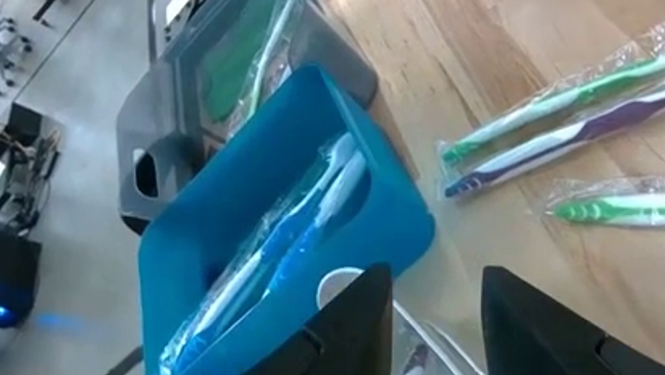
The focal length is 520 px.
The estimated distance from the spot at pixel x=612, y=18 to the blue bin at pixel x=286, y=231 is 8.7 inches.
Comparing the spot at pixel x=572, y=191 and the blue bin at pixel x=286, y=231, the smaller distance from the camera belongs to the spot at pixel x=572, y=191.
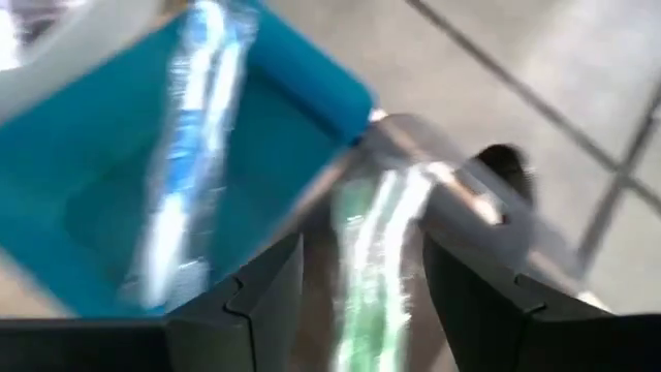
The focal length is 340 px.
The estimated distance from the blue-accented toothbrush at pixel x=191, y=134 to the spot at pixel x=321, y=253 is 4.3 inches.
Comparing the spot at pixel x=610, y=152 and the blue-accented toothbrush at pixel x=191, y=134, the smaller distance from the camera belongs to the blue-accented toothbrush at pixel x=191, y=134.
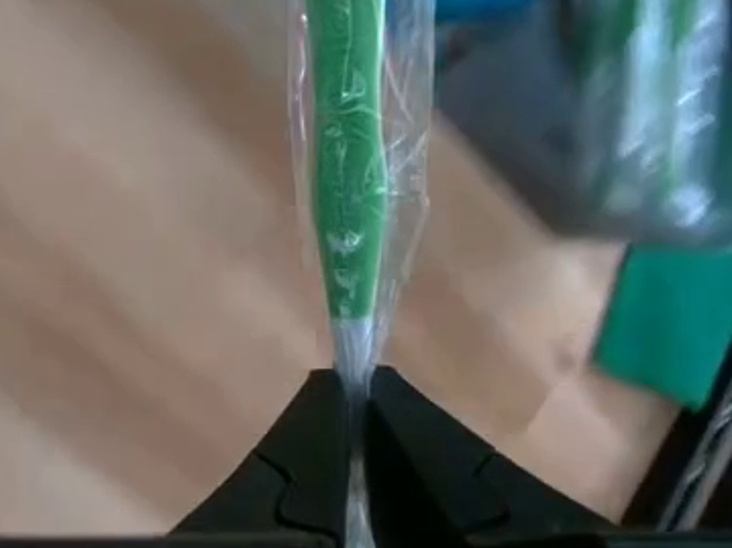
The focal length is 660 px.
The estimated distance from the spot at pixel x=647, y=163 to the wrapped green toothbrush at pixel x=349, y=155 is 8.8 inches.
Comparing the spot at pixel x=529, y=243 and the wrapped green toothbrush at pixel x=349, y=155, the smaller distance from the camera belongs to the wrapped green toothbrush at pixel x=349, y=155.
